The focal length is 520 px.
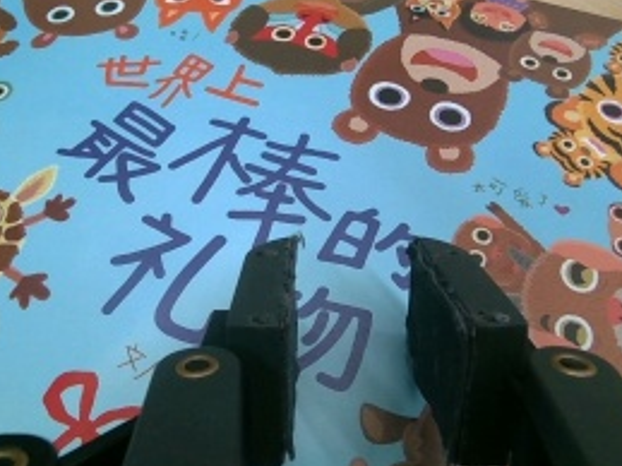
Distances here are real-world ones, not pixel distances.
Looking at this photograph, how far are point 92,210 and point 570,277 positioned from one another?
115 mm

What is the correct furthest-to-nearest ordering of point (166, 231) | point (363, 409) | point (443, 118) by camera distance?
point (443, 118)
point (166, 231)
point (363, 409)

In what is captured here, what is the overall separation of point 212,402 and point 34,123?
11.8 cm

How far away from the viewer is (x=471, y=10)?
0.174m

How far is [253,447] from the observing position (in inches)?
2.92

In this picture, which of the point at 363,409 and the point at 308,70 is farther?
the point at 308,70

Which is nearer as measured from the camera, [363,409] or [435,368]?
[435,368]

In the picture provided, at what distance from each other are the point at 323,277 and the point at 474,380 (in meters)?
0.053

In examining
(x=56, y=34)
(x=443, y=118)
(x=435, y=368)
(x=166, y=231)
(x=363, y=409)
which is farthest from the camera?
(x=56, y=34)

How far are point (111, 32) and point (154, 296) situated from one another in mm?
98

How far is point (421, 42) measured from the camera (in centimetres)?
16.5

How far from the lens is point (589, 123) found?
0.145 meters

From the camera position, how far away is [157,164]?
0.450ft

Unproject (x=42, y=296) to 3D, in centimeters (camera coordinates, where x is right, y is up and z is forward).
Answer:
(-6.0, -1.4, 11.6)

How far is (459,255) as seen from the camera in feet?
0.291

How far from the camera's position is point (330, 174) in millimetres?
135

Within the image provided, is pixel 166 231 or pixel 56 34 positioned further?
pixel 56 34

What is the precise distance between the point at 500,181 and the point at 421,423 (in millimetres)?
66

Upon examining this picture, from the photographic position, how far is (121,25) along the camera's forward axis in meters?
0.170

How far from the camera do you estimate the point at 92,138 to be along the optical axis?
14.3 centimetres

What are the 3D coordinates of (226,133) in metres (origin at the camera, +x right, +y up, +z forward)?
(-0.023, 0.027, 0.143)

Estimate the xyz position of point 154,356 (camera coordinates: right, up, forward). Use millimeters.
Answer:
(-33, -26, 108)

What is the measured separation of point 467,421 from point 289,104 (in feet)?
0.341
